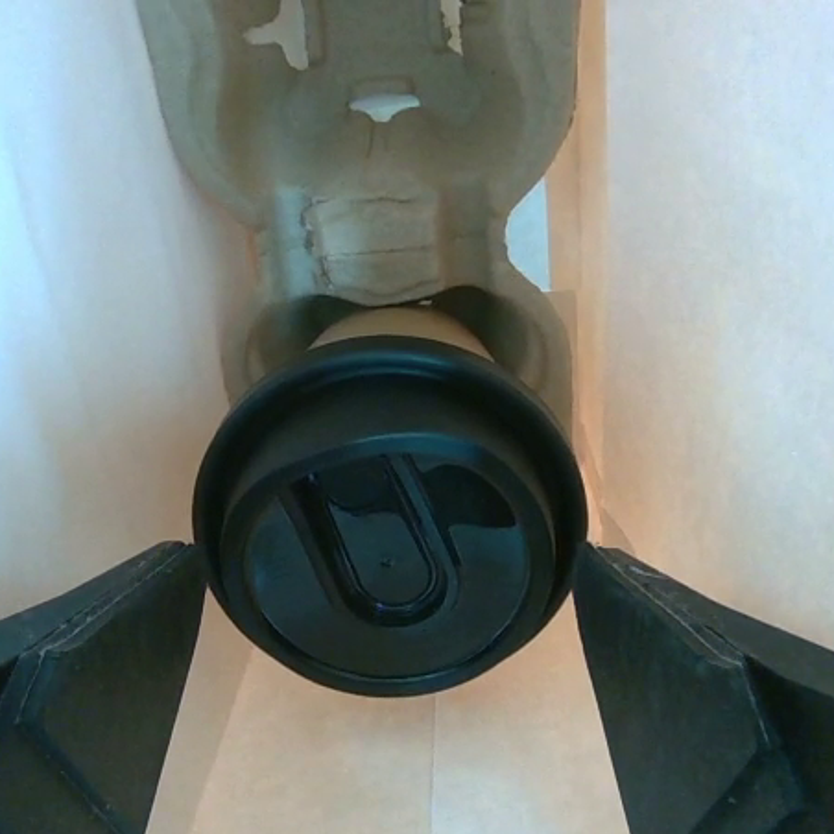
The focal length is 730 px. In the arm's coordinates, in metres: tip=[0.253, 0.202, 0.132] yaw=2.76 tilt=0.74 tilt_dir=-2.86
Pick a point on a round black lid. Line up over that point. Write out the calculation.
Round black lid: pixel (390, 502)
Where the gripper would land: (374, 531)
Offset right in the picture: about -0.006 m, ignoring height (the point only appears right of the landing spot because of the viewpoint)
Offset up in the picture: about 0.014 m
Picture right, in the arm's axes = (cos(yaw), sin(yaw)) = (cos(2.76), sin(2.76)) = (-0.928, 0.372)
Picture up, in the arm's axes = (-sin(yaw), cos(yaw)) = (-0.372, -0.928)
Move = offset right * picture right + offset up * picture up = -0.006 * (-0.928, 0.372) + 0.014 * (-0.372, -0.928) = (0.000, -0.015) m
New position = tip + move = (0.253, 0.202) + (0.000, -0.015) = (0.253, 0.187) m
Distance to move = sqrt(0.000^2 + (-0.015)^2) = 0.015 m
Lined up already (within 0.02 m)? 0.015 < 0.02, so yes
